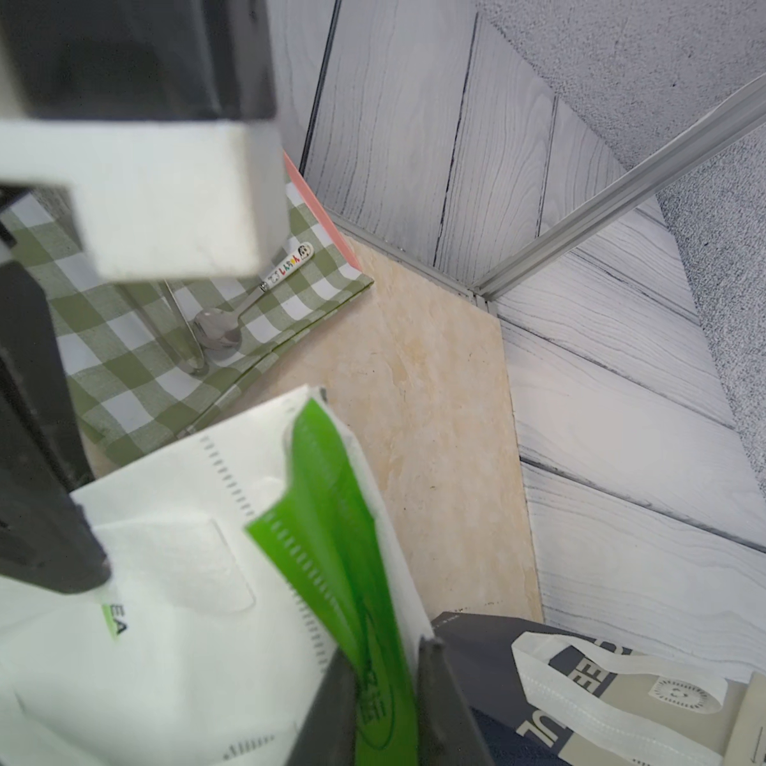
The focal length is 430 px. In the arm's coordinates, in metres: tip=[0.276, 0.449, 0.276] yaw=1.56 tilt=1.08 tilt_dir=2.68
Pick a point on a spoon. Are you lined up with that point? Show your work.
Spoon: pixel (221, 333)
Spot straight below the gripper: (393, 652)
Error right in the image ≈ 0.005 m (as if seen from straight overhead; perspective puts the point's pixel left of the landing spot)
Error up in the image ≈ 0.204 m
Image right, in the arm's axes = (cos(yaw), sin(yaw)) = (cos(1.56), sin(1.56)) = (0.011, 1.000)
Image up, in the arm's axes = (-sin(yaw), cos(yaw)) = (-1.000, 0.011)
Move = error right × image right + error up × image up = 0.005 × (0.011, 1.000) + 0.204 × (-1.000, 0.011) = (-0.204, 0.007) m
Goal = tip + move = (0.276, 0.449) + (-0.204, 0.007) = (0.072, 0.456) m
Distance to move = √((-0.204)² + 0.007²) = 0.204 m
Lined up (within 0.02 m)? 0.204 ≥ 0.02, so no
